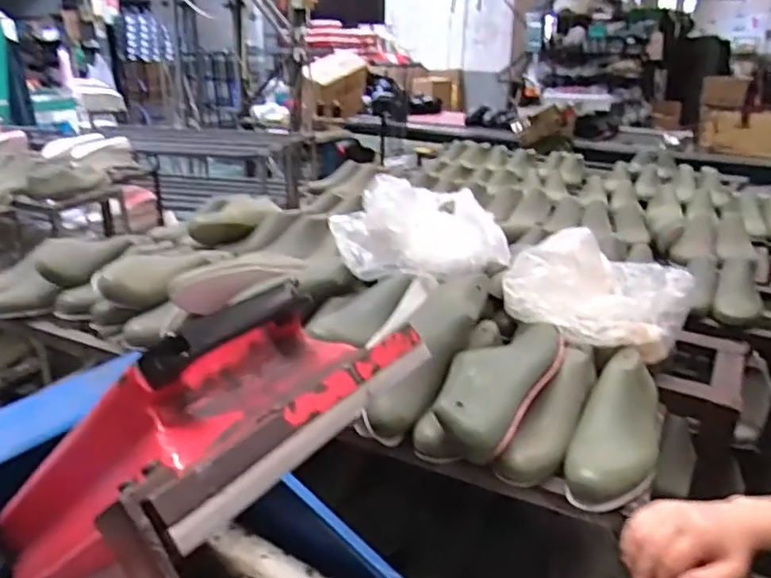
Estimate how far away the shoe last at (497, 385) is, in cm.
78.3
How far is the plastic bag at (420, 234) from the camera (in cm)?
95.2
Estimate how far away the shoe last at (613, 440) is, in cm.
76.0
